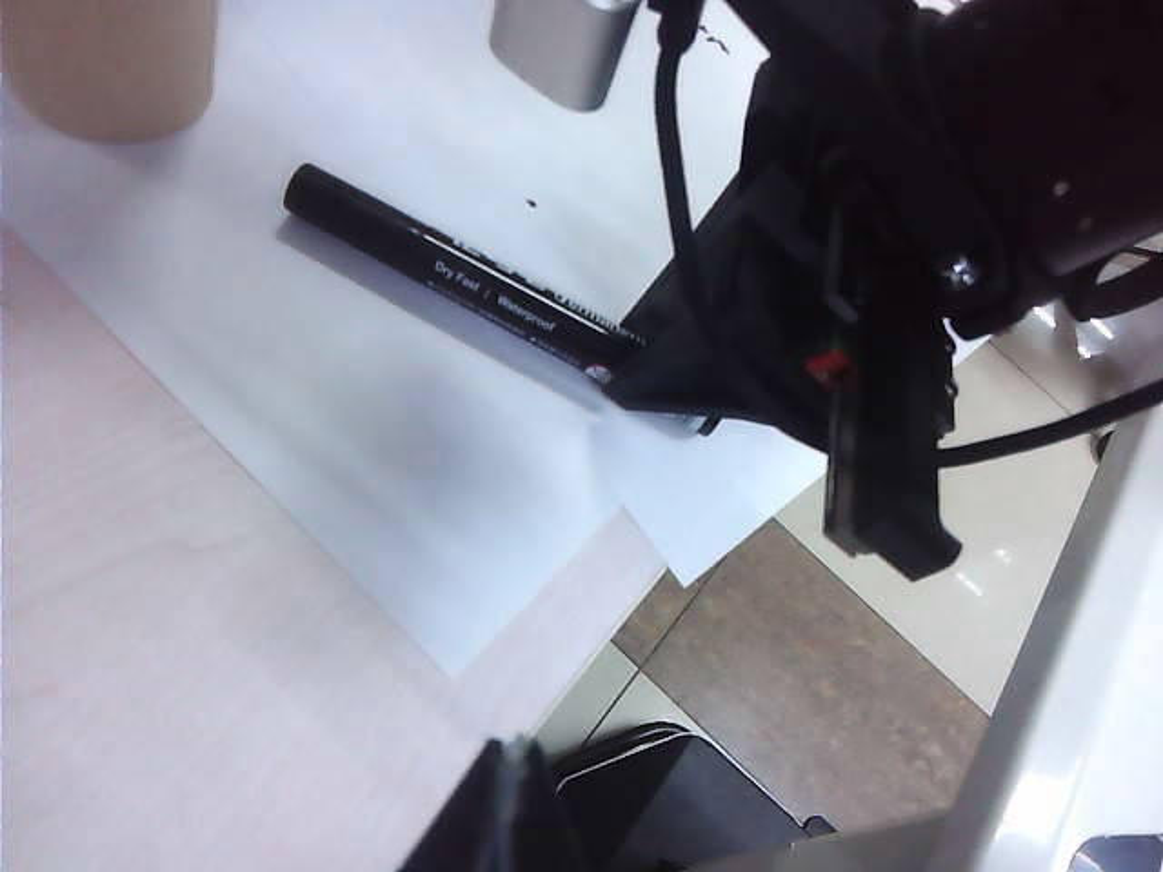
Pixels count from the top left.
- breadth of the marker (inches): 0.5
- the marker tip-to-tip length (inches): 4.1
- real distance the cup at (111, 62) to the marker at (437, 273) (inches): 3.6
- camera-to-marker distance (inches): 9.2
